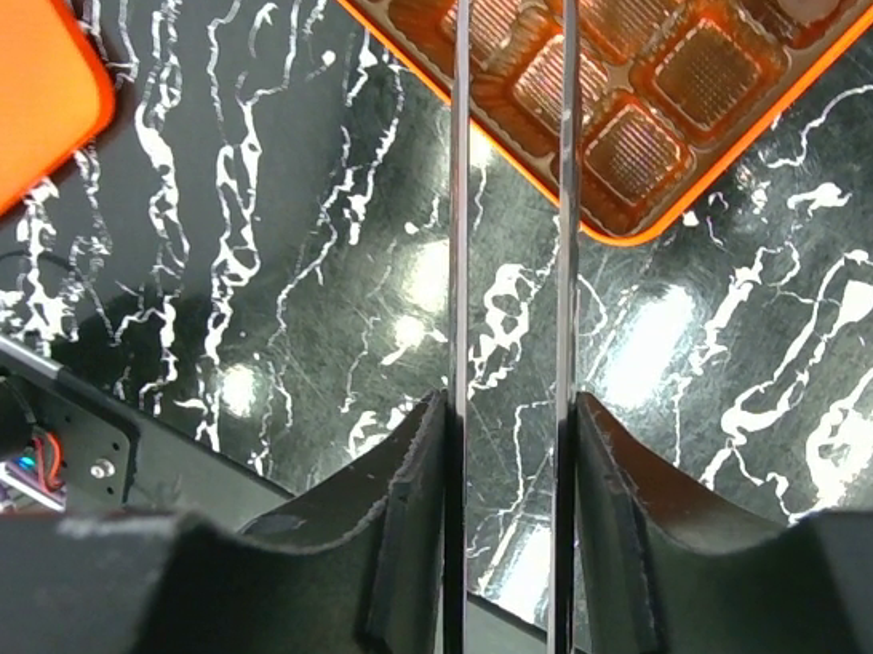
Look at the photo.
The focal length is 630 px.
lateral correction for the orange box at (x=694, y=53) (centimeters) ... right 7.4
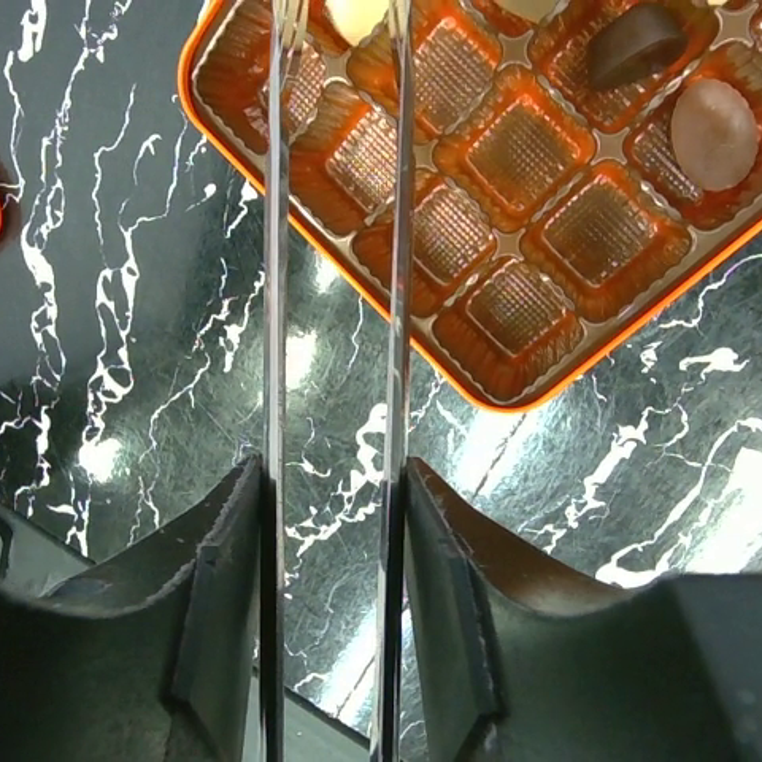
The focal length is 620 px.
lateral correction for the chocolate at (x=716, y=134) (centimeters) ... right 12.9
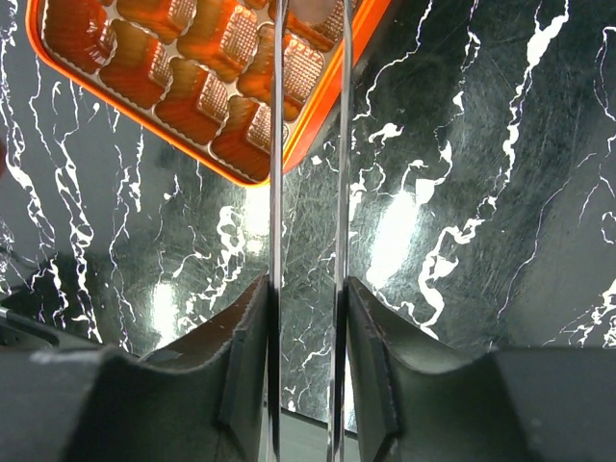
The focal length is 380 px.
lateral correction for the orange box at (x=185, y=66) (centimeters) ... left 7.9
